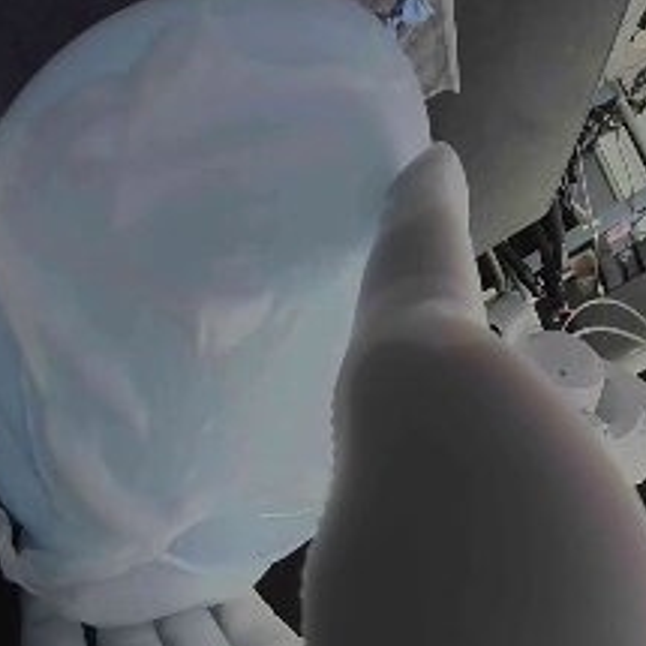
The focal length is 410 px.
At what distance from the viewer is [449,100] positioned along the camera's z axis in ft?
0.996

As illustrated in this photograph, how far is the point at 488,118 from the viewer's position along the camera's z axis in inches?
13.51

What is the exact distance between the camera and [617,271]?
1084mm

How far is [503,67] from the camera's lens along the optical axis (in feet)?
0.942
